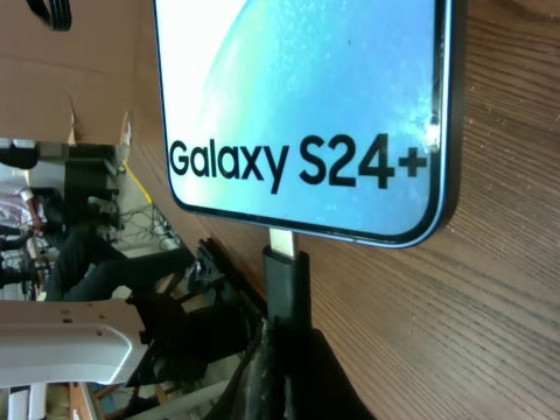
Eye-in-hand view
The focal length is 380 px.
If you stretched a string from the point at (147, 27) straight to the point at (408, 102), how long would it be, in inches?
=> 31.8
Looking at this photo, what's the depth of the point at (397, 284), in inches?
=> 12.5
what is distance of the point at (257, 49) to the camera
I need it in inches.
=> 3.0
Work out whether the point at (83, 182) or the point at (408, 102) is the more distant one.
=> point at (83, 182)
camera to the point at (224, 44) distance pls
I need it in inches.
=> 3.2
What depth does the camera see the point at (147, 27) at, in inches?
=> 29.1
